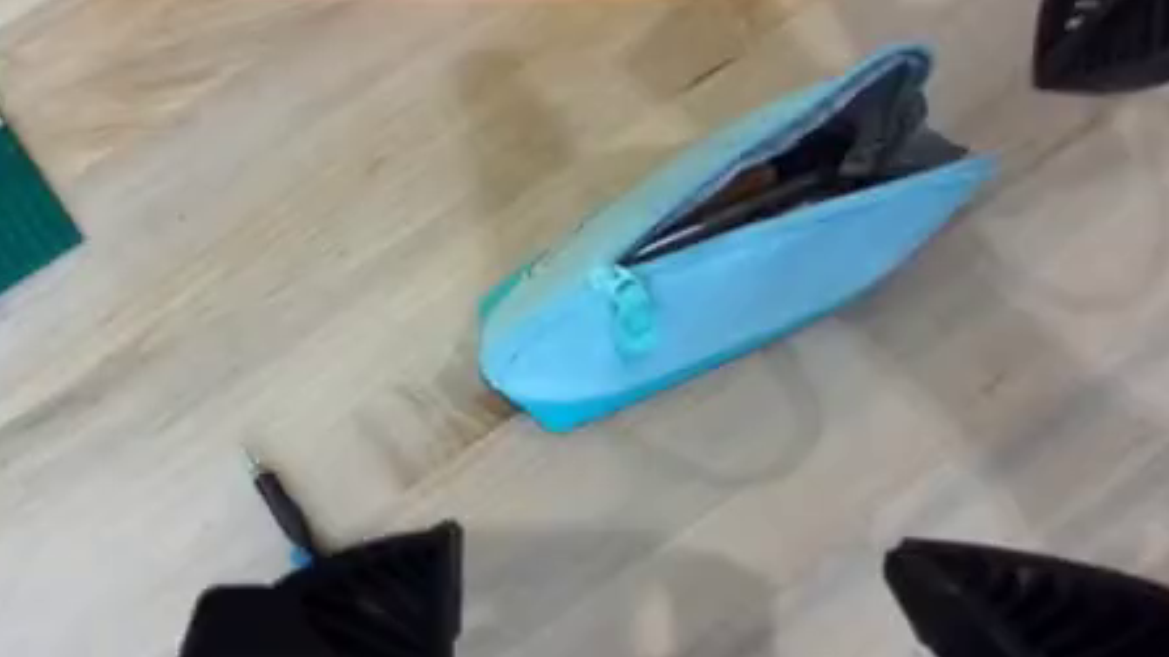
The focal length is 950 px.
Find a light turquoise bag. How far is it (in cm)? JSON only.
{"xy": [610, 307], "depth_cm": 38.7}
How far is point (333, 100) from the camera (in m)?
0.489
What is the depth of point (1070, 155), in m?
0.484
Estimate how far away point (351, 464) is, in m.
0.462
